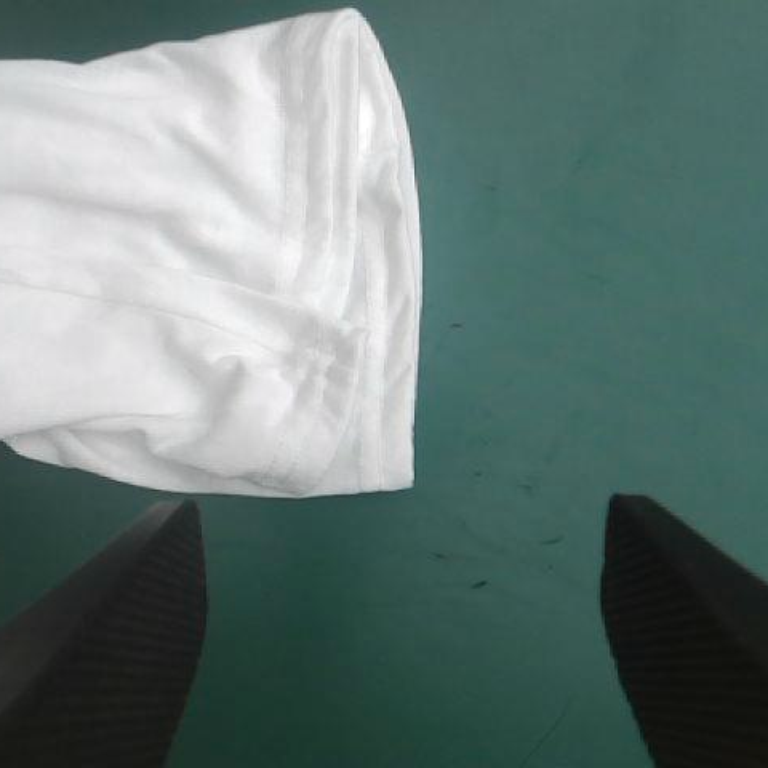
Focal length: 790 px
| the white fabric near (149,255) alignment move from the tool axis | 9.0 centimetres left; 0.1 centimetres up |
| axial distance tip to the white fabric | 18.2 centimetres |
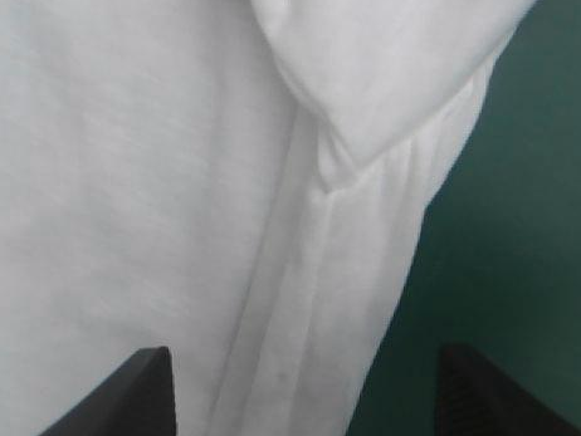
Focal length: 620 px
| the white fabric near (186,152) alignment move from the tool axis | 2.9 centimetres left; 3.4 centimetres up |
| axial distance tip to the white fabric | 5.5 centimetres |
